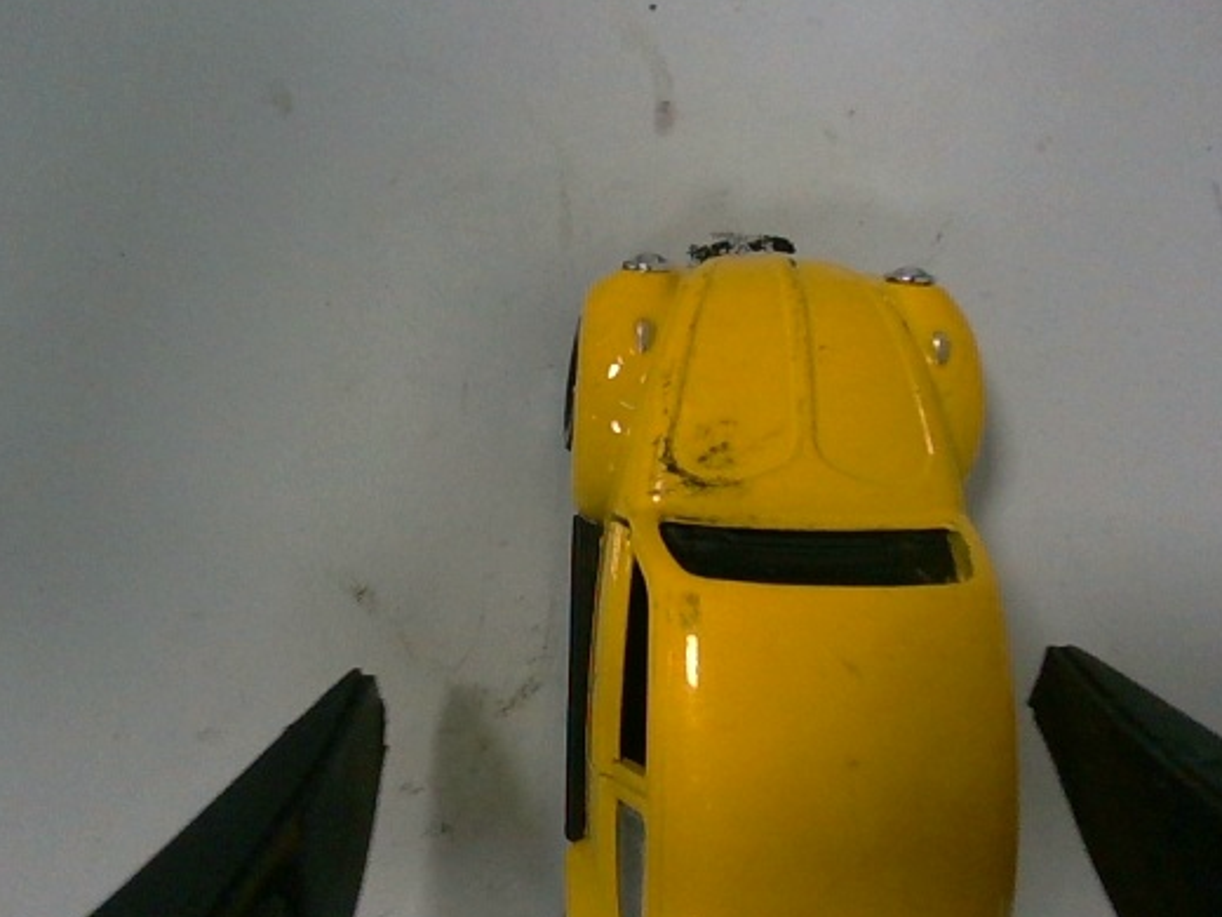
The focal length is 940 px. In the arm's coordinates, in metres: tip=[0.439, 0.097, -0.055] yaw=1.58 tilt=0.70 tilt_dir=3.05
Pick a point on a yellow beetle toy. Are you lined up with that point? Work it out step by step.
Yellow beetle toy: at (793, 673)
Going straight down, the gripper lands at: (666, 679)
Offset right in the image: about 0.009 m
Offset up in the image: about 0.001 m
Image right, in the arm's axes = (cos(yaw), sin(yaw)) = (cos(1.58), sin(1.58)) = (-0.009, 1.000)
Image up, in the arm's axes = (-sin(yaw), cos(yaw)) = (-1.000, -0.009)
Move = offset right * image right + offset up * image up = 0.009 * (-0.009, 1.000) + 0.001 * (-1.000, -0.009) = (-0.001, 0.009) m
Goal = tip + move = (0.439, 0.097) + (-0.001, 0.009) = (0.438, 0.106) m
Distance to move = sqrt((-0.001)^2 + 0.009^2) = 0.009 m
Lined up (within 0.02 m)? 0.009 < 0.02, so yes
